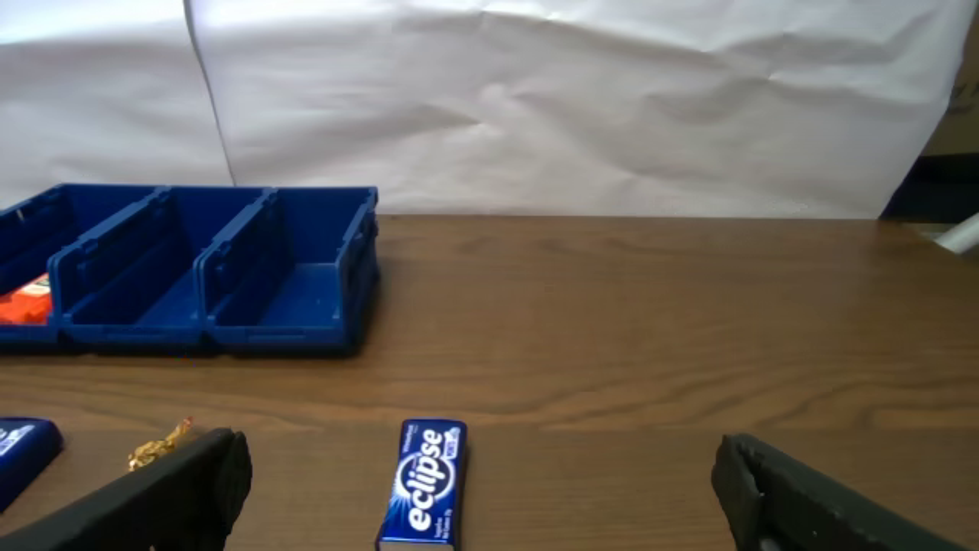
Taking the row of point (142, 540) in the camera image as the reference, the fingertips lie above it.
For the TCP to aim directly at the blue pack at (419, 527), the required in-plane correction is 0.03 meters left and 0.14 meters down.
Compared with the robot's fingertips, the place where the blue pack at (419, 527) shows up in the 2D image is lower.
